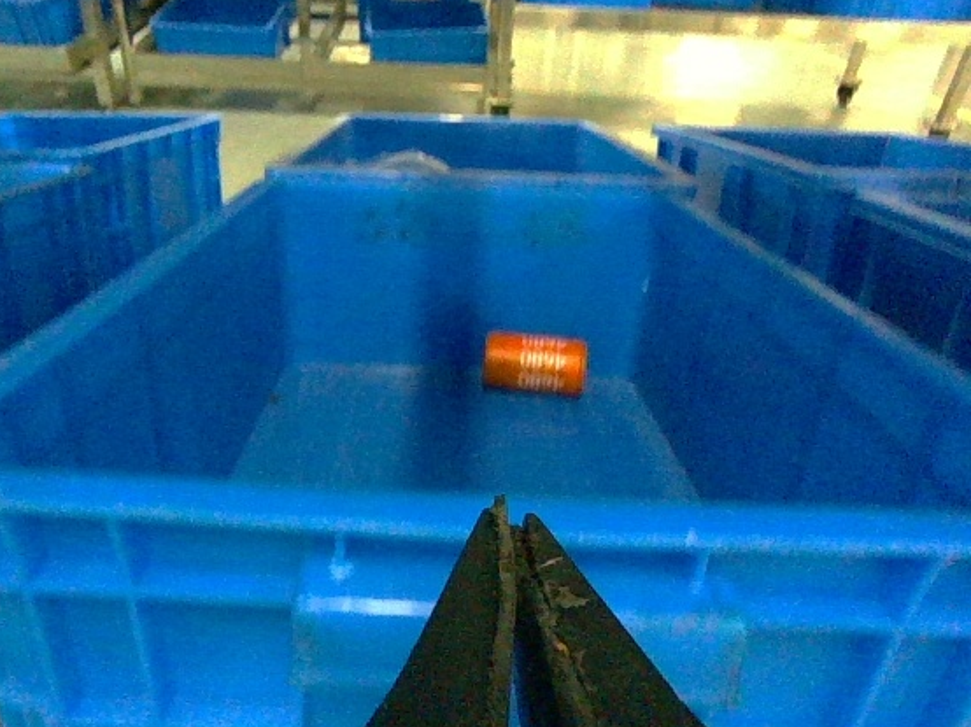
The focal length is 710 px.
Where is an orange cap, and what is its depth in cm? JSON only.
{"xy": [521, 361], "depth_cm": 53.8}
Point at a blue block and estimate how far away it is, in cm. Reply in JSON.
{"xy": [244, 458], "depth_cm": 46.7}
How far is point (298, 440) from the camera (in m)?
0.497
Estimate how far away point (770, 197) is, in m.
0.643
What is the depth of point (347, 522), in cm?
15.5
